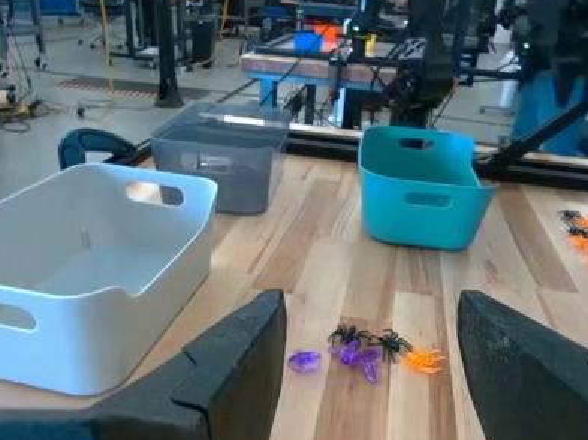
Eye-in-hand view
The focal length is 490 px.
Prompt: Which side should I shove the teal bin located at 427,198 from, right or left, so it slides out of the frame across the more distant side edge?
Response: right

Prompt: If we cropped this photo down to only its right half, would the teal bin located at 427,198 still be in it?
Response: yes

